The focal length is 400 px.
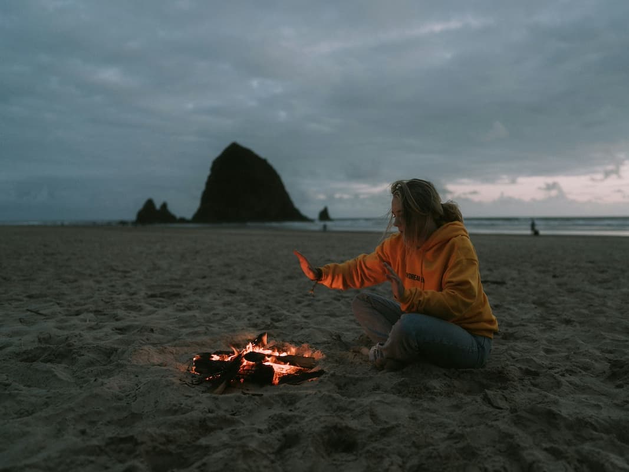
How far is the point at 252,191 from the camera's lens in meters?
75.6

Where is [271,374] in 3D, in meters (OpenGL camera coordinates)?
(-0.31, -1.00, -2.91)

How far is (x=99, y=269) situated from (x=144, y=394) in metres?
6.28

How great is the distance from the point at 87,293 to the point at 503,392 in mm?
5485

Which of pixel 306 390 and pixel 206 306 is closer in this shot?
pixel 306 390

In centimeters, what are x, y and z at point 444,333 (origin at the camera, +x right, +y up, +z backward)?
(90, -67, -275)

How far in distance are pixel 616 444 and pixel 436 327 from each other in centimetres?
110

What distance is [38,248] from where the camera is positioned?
12208mm

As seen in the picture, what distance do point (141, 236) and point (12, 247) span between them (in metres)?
8.62

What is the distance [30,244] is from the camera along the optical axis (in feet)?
44.1

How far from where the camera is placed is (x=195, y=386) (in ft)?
9.20

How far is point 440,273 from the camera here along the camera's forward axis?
280 centimetres

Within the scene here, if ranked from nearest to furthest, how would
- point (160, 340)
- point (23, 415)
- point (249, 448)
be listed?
point (249, 448) → point (23, 415) → point (160, 340)

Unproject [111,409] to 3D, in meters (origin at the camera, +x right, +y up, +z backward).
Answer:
(-1.21, -1.03, -2.43)

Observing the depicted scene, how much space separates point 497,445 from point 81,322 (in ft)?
13.5

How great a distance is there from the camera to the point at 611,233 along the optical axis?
2340cm

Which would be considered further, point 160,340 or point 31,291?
point 31,291

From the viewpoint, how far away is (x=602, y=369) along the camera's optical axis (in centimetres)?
308

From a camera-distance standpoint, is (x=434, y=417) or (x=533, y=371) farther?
(x=533, y=371)

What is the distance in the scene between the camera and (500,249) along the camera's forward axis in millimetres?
13602

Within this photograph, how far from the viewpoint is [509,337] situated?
3994mm

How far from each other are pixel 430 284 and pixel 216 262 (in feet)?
24.7

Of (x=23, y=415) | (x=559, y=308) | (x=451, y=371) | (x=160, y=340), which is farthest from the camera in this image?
(x=559, y=308)
